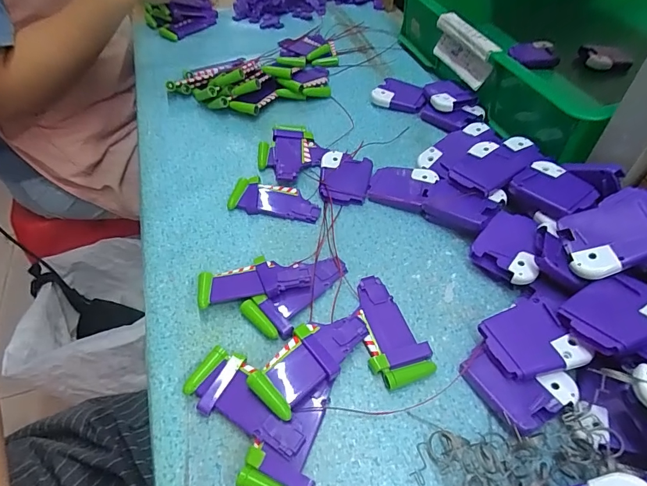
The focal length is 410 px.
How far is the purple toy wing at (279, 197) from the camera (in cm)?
40.4
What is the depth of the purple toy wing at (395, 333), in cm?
30.9
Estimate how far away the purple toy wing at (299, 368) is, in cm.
28.8
